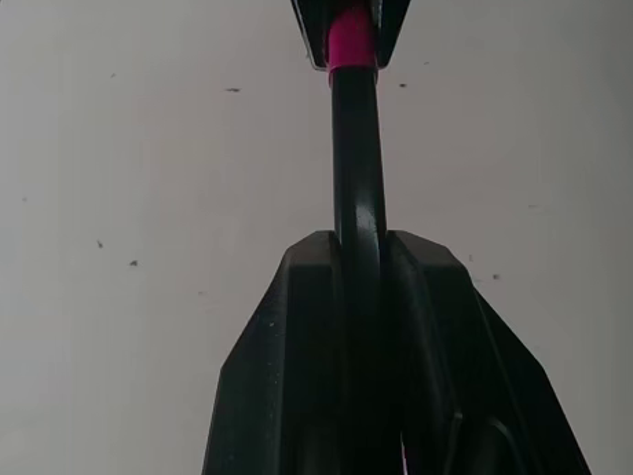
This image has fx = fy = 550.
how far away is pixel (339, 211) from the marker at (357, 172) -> 8 mm
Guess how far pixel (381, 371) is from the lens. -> 80 mm
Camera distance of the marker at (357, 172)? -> 95 mm
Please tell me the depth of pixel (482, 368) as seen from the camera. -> 64 mm
